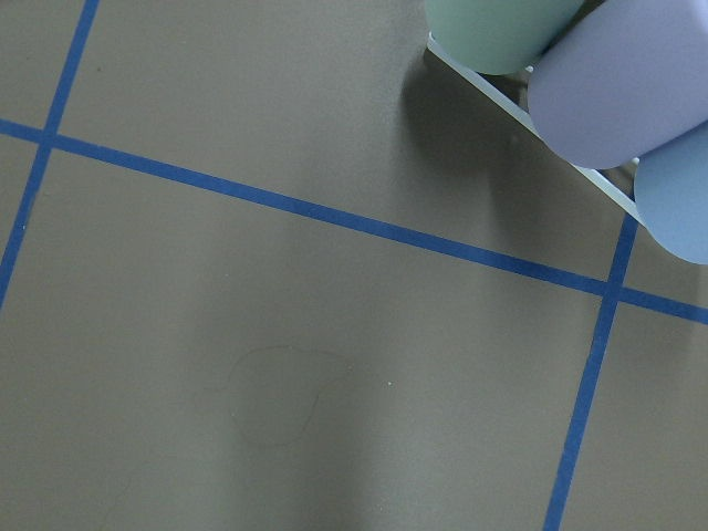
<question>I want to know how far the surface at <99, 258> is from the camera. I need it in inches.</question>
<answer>13.9 inches.</answer>
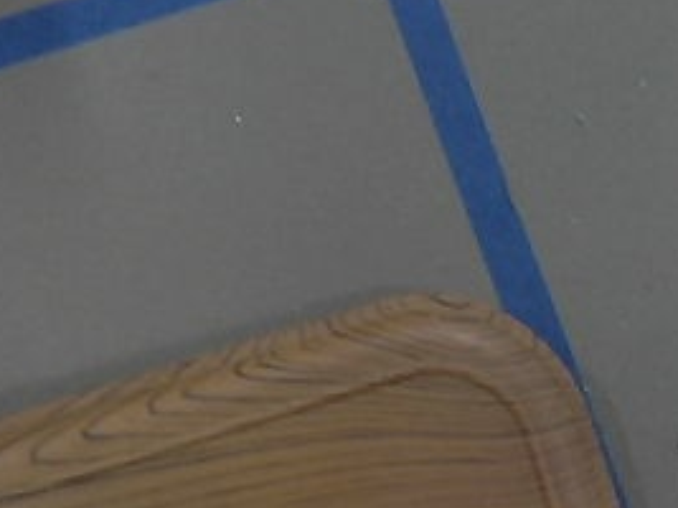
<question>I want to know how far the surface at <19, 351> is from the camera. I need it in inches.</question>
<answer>9.0 inches.</answer>
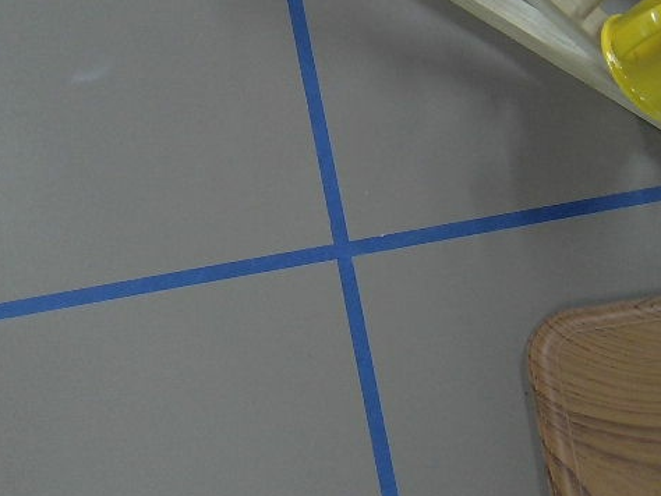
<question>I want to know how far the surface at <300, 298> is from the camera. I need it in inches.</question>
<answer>16.1 inches.</answer>
